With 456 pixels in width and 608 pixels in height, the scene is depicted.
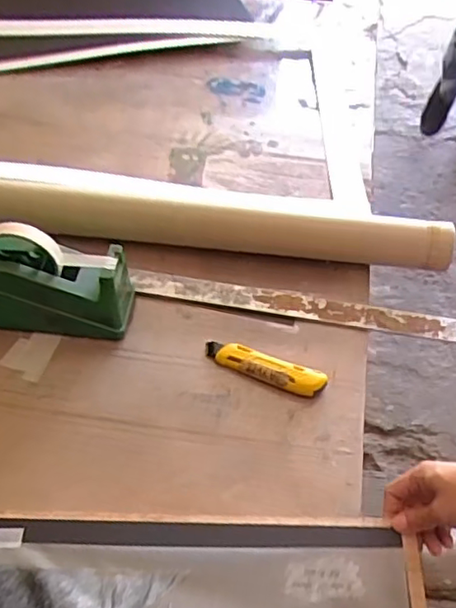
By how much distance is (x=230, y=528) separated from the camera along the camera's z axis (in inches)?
22.40

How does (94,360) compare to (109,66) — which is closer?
(94,360)

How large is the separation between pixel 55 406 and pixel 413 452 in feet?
3.596

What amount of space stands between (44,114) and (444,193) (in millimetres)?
1593

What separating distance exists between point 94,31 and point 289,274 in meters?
0.691

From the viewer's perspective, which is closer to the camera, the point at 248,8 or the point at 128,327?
the point at 128,327

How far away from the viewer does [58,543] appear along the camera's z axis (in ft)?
1.840

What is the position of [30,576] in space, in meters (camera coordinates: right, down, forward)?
(-0.179, 0.245, 0.541)

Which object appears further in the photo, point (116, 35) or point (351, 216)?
point (116, 35)

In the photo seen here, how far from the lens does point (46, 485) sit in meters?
0.611

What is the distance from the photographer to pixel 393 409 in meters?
1.597

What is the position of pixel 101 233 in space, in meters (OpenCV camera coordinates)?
(-0.167, -0.091, 0.837)

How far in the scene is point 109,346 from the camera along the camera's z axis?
73.1 centimetres

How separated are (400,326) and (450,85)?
6.132 feet

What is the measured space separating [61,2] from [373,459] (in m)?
1.235

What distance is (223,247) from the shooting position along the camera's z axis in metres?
0.833

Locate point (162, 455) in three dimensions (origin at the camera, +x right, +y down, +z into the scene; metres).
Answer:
(-0.069, 0.161, 0.641)

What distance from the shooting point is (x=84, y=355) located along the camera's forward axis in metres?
0.723

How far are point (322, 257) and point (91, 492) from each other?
0.424 metres

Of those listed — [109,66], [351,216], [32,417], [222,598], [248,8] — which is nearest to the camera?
[222,598]

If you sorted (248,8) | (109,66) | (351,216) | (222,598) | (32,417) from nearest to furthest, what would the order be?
1. (222,598)
2. (32,417)
3. (351,216)
4. (109,66)
5. (248,8)

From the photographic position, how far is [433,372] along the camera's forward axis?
1.694m

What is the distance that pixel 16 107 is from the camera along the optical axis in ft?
3.512
